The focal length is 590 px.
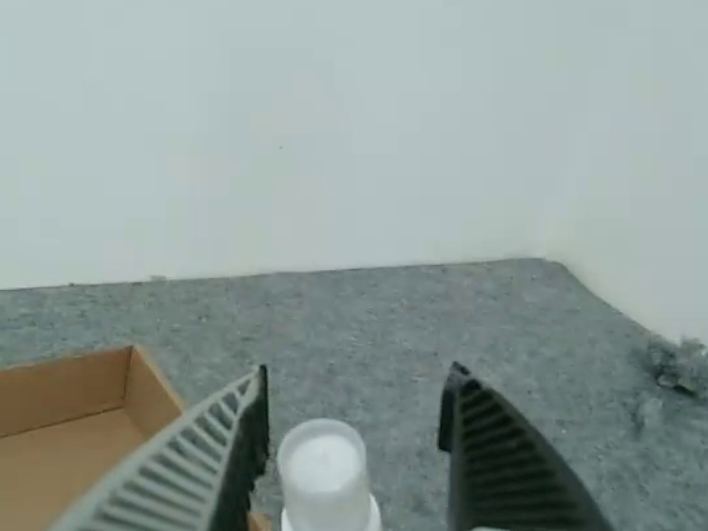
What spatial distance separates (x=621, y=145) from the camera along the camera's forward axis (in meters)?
0.686

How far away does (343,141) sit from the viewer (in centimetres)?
53.5

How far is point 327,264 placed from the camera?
0.613 metres

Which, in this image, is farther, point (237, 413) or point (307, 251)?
point (307, 251)

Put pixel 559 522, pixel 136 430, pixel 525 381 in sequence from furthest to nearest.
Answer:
pixel 525 381 → pixel 136 430 → pixel 559 522

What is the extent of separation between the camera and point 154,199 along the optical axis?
0.485 meters

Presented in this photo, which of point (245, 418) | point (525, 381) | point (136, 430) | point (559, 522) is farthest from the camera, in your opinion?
point (525, 381)

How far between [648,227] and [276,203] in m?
0.417

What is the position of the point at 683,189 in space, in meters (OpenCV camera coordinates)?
(0.343, -0.079, 0.642)

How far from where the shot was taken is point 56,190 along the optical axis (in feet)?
1.456

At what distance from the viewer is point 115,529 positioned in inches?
3.11

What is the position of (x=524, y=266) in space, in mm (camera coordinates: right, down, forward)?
(193, 2, 688)

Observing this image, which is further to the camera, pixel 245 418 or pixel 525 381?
pixel 525 381

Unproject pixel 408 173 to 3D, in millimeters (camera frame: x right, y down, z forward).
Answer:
(53, -91, 592)

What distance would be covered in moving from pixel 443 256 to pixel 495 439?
59.9 centimetres

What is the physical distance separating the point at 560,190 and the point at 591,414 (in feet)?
1.053

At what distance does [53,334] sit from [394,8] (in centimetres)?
35.8

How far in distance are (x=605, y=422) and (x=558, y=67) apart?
0.345 meters

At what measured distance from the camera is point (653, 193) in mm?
667

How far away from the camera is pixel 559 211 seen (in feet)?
2.443

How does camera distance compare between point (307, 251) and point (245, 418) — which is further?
point (307, 251)

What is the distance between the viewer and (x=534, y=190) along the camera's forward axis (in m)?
0.697

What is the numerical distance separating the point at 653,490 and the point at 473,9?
0.401 m
